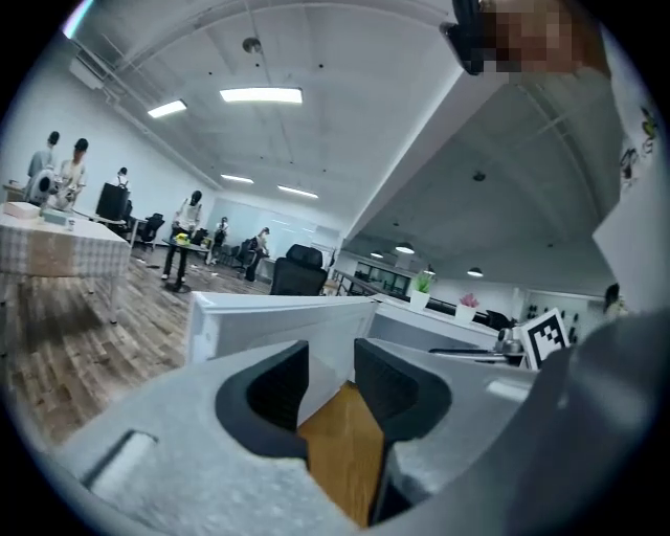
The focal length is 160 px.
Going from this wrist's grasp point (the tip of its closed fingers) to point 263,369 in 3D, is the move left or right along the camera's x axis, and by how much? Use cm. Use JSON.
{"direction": "left", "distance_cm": 3.7}

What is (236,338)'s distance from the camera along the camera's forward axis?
100 mm

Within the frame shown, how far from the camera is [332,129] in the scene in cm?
246.1

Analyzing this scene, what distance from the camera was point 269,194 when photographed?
4.883 meters

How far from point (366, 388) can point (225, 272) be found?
4905mm

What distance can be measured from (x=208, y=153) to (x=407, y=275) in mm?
7621

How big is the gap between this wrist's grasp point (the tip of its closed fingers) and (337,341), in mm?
164

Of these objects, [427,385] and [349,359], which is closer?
[427,385]

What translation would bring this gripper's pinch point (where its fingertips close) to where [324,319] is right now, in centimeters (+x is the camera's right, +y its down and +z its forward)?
(-2.0, 1.8, 8.5)

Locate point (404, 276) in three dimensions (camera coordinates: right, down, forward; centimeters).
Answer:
(249.3, 44.1, 525.1)

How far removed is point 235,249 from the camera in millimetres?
4468

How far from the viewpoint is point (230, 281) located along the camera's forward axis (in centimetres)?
347.2

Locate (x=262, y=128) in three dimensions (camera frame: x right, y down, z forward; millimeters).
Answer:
(-1535, -2951, 2627)

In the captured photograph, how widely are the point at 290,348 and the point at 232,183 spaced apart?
6534 millimetres

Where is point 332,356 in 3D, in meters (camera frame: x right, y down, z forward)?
(-0.002, 0.162, 0.255)

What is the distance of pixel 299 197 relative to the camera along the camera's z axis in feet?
16.505

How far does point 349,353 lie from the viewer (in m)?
0.326

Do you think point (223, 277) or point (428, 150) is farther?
point (223, 277)

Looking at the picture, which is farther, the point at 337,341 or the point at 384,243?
the point at 384,243

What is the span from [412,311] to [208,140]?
5.602 metres

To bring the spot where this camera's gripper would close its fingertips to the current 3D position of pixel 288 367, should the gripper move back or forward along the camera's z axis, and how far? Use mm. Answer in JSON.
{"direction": "back", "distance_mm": 40}

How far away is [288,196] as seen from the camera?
195.82 inches

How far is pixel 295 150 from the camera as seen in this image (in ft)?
10.687

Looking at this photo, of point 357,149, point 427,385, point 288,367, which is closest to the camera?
point 427,385

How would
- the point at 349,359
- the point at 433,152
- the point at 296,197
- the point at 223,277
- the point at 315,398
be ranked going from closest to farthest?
the point at 315,398
the point at 349,359
the point at 433,152
the point at 223,277
the point at 296,197

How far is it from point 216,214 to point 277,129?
140.57 inches

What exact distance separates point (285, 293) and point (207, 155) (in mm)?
5386
